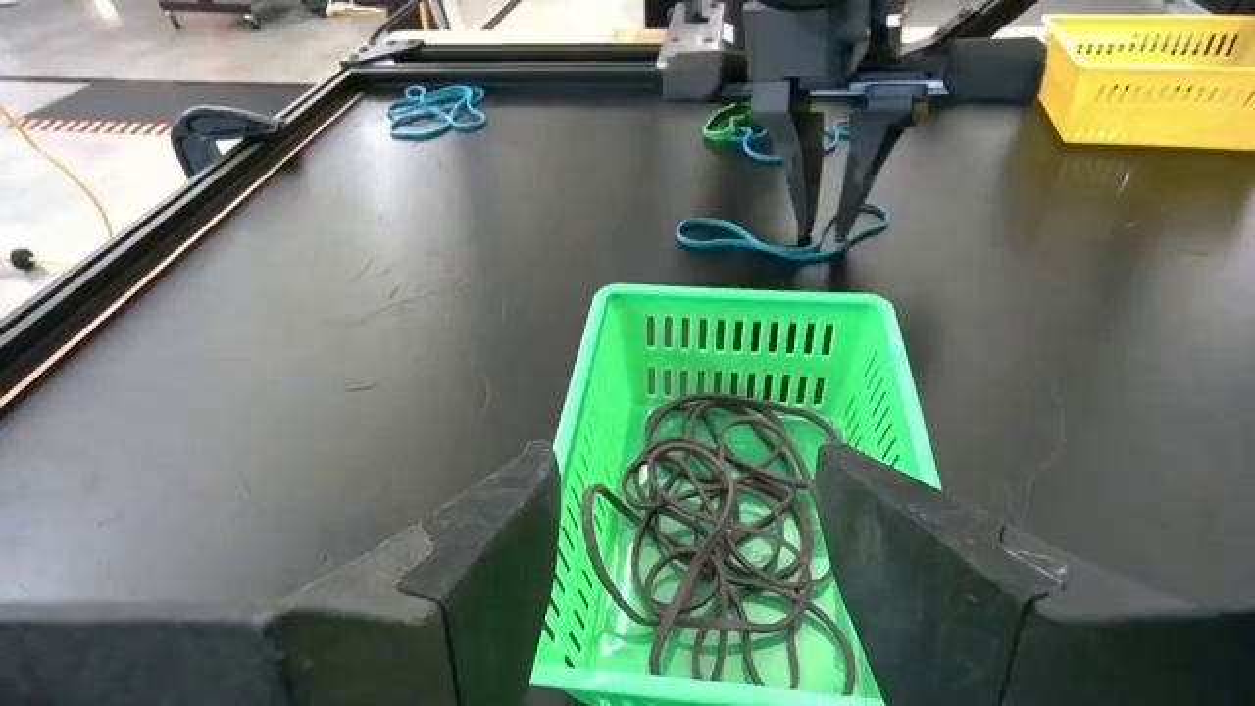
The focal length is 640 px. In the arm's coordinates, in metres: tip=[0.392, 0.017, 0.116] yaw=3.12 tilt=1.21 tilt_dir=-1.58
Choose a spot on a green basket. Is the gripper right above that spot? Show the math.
Green basket: pixel (787, 346)
Going straight down, the gripper lands: below the picture
Offset right in the picture ≈ 0.048 m
Offset up in the picture ≈ 0.129 m
Picture right, in the arm's axes = (cos(yaw), sin(yaw)) = (cos(3.12), sin(3.12)) = (-1.000, 0.022)
Picture up, in the arm's axes = (-sin(yaw), cos(yaw)) = (-0.022, -1.000)
Move = offset right × picture right + offset up × picture up = 0.048 × (-1.000, 0.022) + 0.129 × (-0.022, -1.000) = (-0.051, -0.128) m
Target = tip + move = (0.392, 0.017) + (-0.051, -0.128) = (0.341, -0.111) m
Length of the move = √((-0.051)² + (-0.128)²) = 0.138 m
Lined up (within 0.02 m)? 0.138 ≥ 0.02, so no
